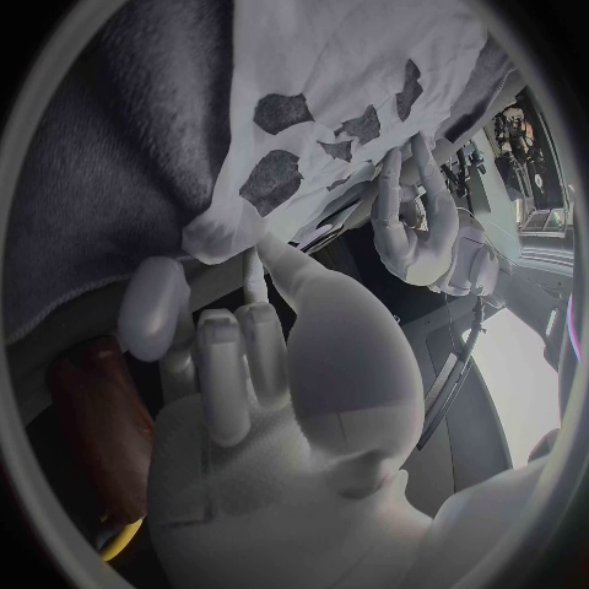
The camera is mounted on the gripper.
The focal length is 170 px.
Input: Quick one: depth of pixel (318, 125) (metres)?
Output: That's 0.063 m.
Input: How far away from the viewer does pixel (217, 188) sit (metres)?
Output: The camera is 0.063 m from pixel (217, 188).
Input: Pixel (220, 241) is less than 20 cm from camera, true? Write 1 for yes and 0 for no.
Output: 1
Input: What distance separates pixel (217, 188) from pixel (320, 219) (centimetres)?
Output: It's about 18.9 cm.
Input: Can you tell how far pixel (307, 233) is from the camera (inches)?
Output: Around 10.0 in.
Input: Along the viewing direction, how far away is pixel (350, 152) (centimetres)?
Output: 10.1 cm or so.
